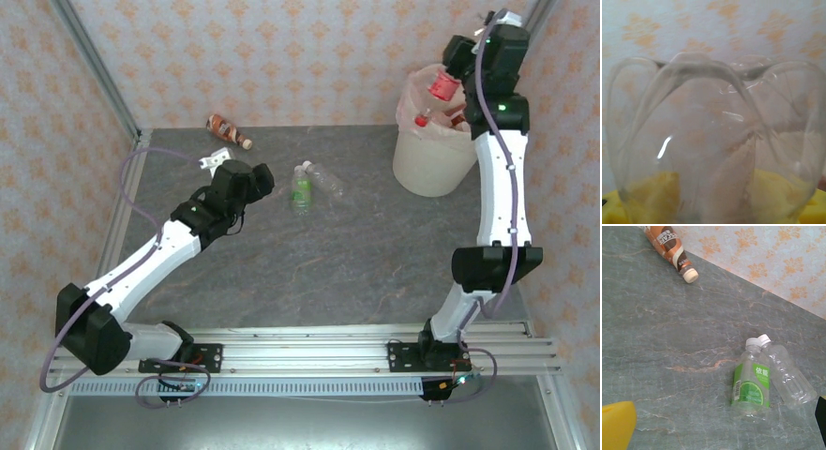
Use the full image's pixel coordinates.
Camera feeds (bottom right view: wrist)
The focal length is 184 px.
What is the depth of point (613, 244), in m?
0.391
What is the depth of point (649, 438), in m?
0.268
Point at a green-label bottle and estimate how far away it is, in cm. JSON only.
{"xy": [752, 383], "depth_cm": 31.5}
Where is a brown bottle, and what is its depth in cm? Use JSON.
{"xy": [669, 244], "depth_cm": 39.2}
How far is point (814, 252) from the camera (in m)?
0.435
